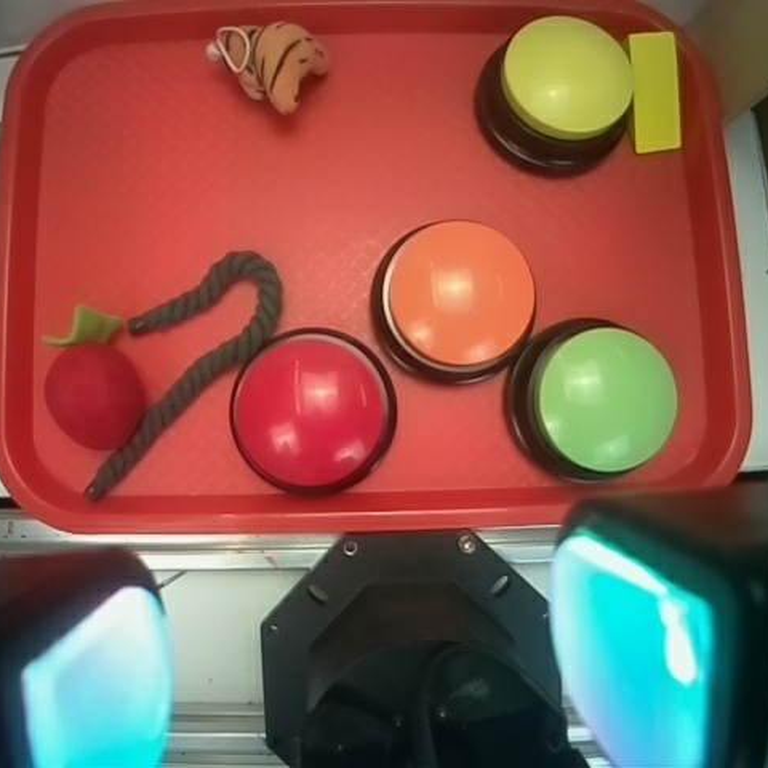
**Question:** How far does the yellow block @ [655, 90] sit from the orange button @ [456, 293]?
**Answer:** The Euclidean distance from the orange button to the yellow block measures 0.182 m.

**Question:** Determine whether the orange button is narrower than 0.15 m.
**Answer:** yes

